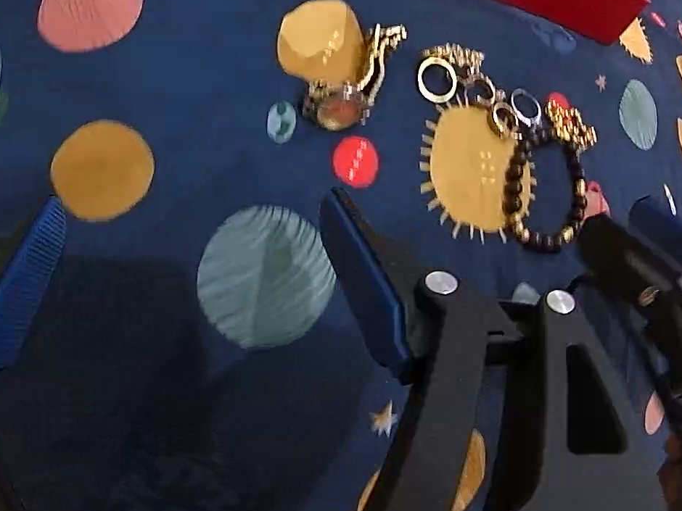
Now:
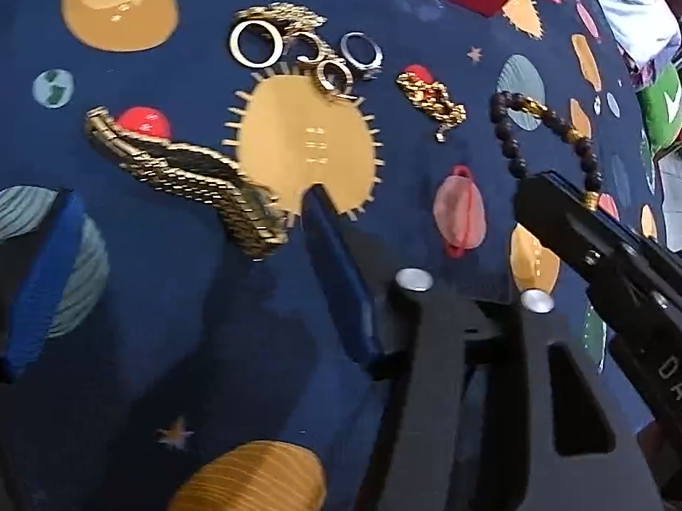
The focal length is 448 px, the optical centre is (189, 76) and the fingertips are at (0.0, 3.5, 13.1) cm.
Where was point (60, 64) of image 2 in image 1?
[283, 99]
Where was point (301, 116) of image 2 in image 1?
[476, 143]
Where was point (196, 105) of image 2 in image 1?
[395, 134]
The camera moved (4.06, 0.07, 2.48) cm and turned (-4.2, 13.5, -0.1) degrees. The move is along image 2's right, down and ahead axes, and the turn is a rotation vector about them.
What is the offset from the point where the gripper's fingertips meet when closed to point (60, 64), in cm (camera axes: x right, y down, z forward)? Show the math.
Match in image 1: (283, 99)
Lens distortion: small
With the camera's turn undone = (283, 99) rotated by (4.2, -13.5, 0.1) degrees = (176, 66)
Shift in x = 176 - 60 = 116 px
Pixels from centre = 176 - 189 = -13 px
Depth = (focal length · move right - pixels from centre · move ahead) / shift = (448 · 4.06 - (-13) · 2.48) / 116 = (1818.88 - (-32.24)) / 116 = 1851.12 / 116 = 16.0 cm
Right of the camera = (x - centre x) · depth / focal length = (60 - 189) · 16.0 / 448 = -4.6 cm
Down from the camera = (y - centre y) · depth / focal length = (64 - 76) · 16.0 / 448 = -0.4 cm
Offset = (right, down, depth) - fingertips = (-4.6, -0.4, 16.0) - (0.0, 3.5, 13.1) = (-4.6, -3.9, 2.9) cm
Between the fingers? no
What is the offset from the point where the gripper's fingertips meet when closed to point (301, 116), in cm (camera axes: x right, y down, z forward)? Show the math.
Match in image 1: (476, 143)
Lens distortion: too large to triangulate
Estimated depth ≈ 17.1 cm
Right of the camera = (x - centre x) · depth / focal length = (301 - 189) · 17.1 / 448 = 4.3 cm
Down from the camera = (y - centre y) · depth / focal length = (116 - 76) · 17.1 / 448 = 1.5 cm
Offset = (right, down, depth) - fingertips = (4.3, 1.5, 17.1) - (0.0, 3.5, 13.1) = (4.3, -2.0, 4.0) cm
Between the fingers? no
